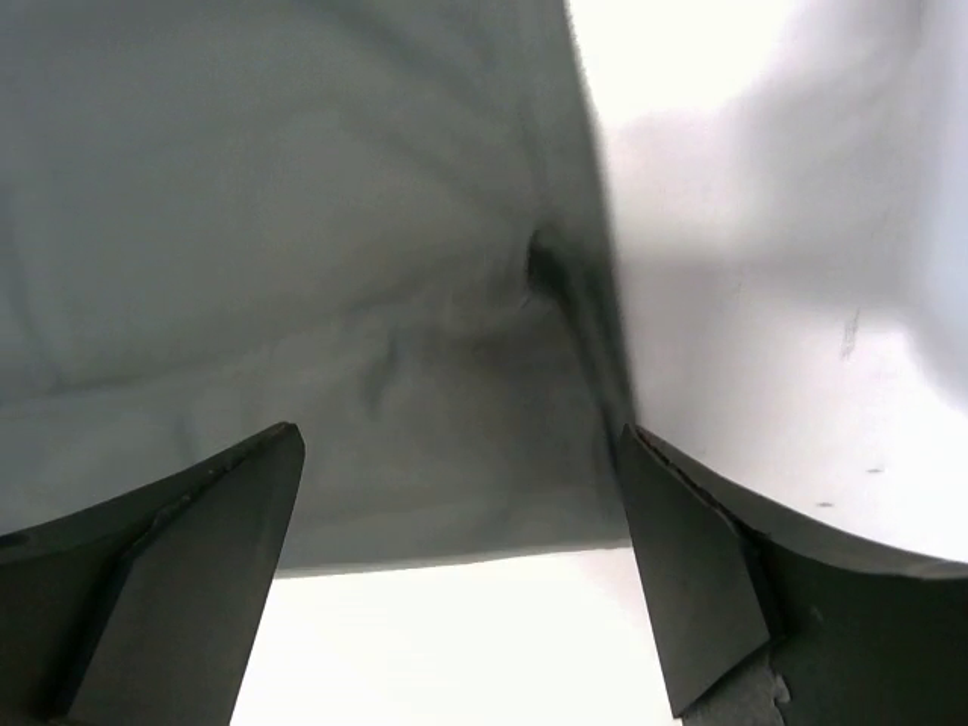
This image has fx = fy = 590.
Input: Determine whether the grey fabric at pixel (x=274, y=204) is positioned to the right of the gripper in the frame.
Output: nope
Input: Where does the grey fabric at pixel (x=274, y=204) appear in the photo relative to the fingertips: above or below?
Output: above
